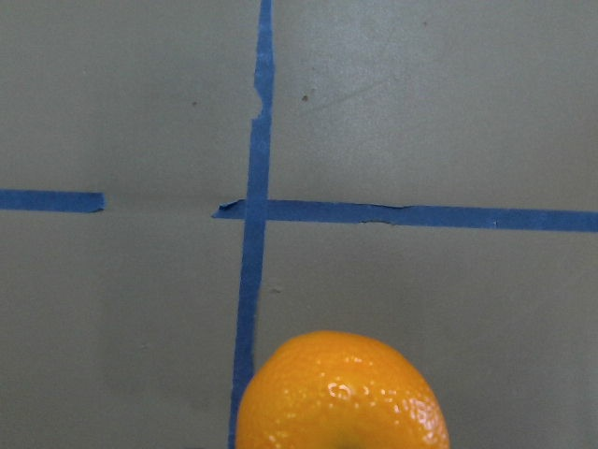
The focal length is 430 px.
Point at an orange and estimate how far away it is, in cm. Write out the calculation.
Position in the image: (333, 390)
Endpoints: (247, 390), (430, 390)
Size in pixels = 430 - 247 = 183 px
Real size: about 6.4 cm
Distance = focal length * real size / size in pixels = 430 * 6.4 / 183 = 15.0 cm
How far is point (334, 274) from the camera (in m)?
0.201
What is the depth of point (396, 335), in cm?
19.7
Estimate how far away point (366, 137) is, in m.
0.213
